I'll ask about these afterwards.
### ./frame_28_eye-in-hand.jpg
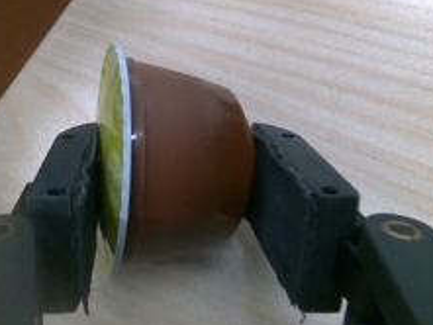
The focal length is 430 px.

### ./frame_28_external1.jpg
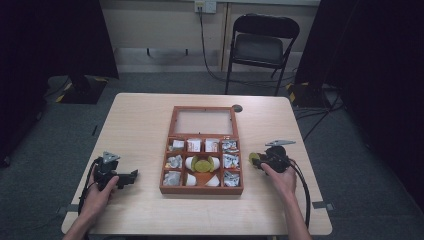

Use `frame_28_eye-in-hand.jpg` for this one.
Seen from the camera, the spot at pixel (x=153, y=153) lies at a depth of 8 centimeters.
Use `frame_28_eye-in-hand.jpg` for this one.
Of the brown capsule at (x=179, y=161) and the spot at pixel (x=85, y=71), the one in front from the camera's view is the brown capsule at (x=179, y=161).
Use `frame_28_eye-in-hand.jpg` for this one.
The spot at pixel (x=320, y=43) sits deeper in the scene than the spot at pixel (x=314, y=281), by 6 centimeters.
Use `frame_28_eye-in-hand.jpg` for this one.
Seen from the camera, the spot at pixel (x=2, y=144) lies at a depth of 12 centimeters.
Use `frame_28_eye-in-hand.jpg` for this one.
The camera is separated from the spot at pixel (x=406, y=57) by 14 centimeters.
